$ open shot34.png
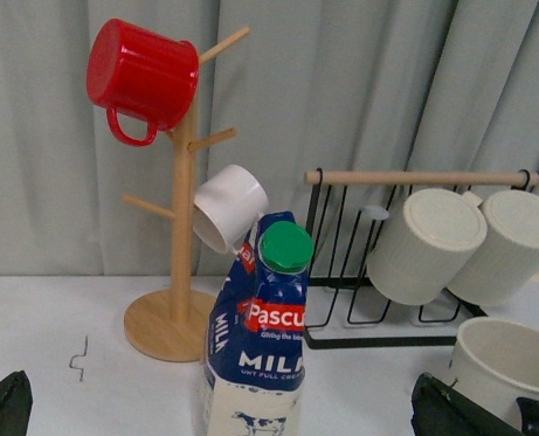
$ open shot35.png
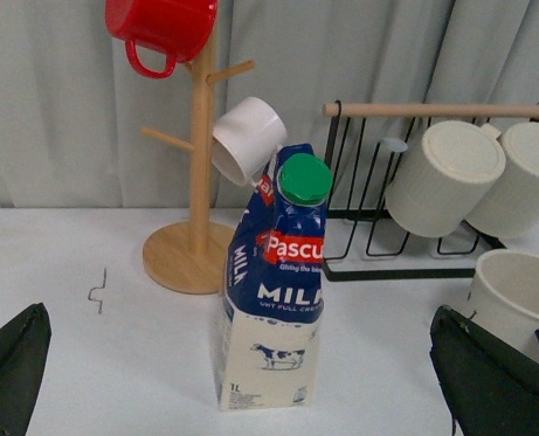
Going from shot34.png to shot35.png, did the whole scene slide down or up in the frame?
up
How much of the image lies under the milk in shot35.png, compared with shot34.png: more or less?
more
